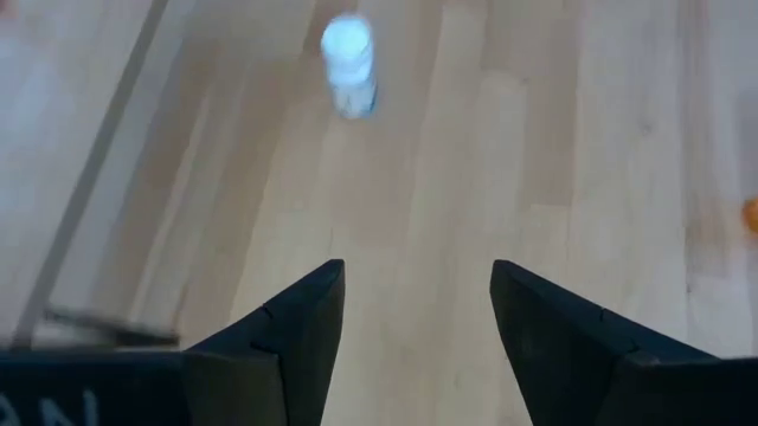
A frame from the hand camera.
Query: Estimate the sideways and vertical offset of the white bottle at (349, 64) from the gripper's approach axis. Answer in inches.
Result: Left: 1.5 inches, up: 2.6 inches.
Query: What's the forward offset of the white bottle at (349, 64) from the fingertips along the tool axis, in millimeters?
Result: 236 millimeters.
